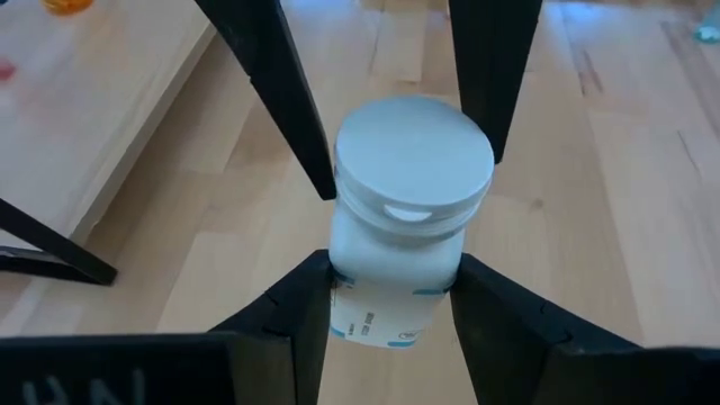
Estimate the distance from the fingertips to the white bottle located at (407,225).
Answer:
3.0 centimetres
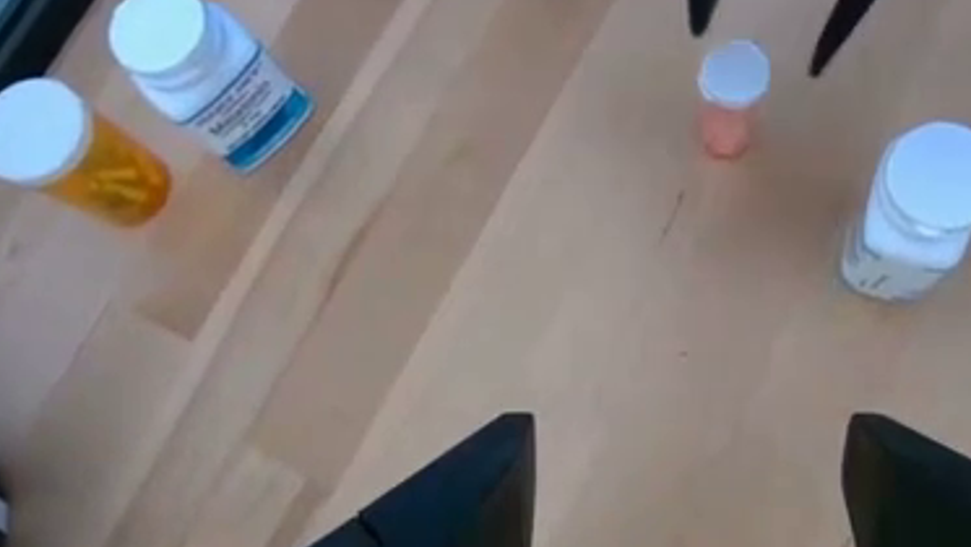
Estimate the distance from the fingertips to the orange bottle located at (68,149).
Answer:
33.1 centimetres
